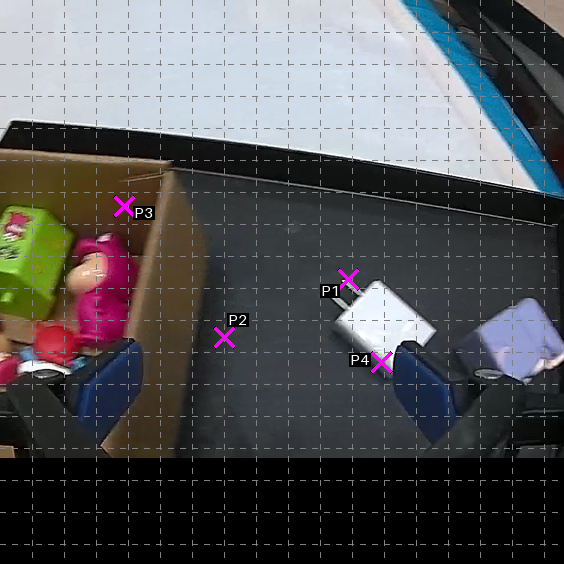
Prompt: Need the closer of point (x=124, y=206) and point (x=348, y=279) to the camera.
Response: point (x=124, y=206)

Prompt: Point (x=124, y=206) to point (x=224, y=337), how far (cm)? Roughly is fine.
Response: about 10 centimeters

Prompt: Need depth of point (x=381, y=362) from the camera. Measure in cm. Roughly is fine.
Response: about 27 centimeters

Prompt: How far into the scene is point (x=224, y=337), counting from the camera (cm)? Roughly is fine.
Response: about 29 centimeters

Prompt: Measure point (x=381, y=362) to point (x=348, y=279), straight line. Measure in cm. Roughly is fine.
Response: about 6 centimeters

